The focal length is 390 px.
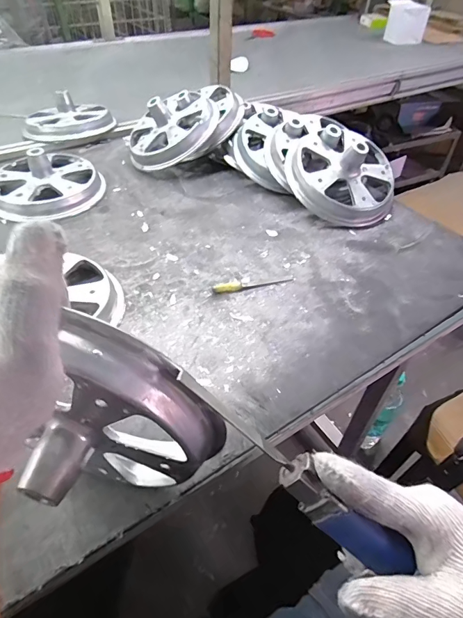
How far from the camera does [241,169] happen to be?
77.7 centimetres

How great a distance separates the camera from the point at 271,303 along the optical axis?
21.98 inches

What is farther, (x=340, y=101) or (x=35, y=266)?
(x=340, y=101)

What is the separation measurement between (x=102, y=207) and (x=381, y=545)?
0.660m

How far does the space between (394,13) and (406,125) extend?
0.440m

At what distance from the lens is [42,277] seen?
19.3cm

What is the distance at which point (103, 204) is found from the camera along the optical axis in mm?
720

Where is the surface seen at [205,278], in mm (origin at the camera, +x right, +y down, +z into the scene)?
(-39, -47, 590)

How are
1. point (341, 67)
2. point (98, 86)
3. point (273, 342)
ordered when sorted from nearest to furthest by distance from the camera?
point (273, 342), point (98, 86), point (341, 67)

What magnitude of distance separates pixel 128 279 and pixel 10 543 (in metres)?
0.349

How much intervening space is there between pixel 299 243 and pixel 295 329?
0.628ft

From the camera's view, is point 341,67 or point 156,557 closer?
point 156,557

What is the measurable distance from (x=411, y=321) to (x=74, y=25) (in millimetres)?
1862

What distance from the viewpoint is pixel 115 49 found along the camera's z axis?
1227mm

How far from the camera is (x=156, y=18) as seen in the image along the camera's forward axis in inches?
81.19

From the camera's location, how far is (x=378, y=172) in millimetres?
711

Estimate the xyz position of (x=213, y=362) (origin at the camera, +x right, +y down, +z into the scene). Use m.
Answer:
(-0.022, 0.067, 0.483)

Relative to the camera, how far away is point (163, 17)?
2061 mm

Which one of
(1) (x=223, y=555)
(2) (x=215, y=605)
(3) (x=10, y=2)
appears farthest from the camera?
(3) (x=10, y=2)

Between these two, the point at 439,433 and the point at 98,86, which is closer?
the point at 439,433

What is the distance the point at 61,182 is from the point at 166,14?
1.835 meters

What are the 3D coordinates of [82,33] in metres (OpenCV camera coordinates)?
(-0.635, -1.174, 1.661)

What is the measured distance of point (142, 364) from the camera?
0.239 meters
